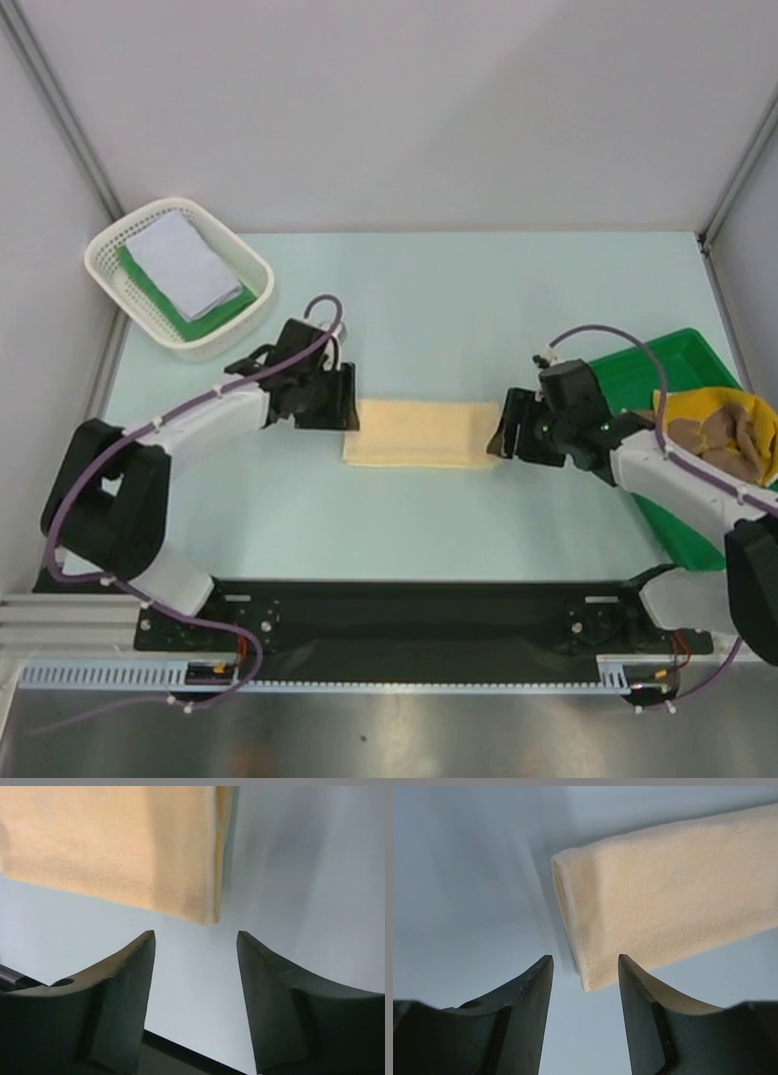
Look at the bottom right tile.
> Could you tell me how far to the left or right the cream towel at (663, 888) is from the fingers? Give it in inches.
Best guess: 2.5in right.
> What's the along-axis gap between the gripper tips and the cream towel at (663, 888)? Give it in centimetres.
6.1cm ahead.
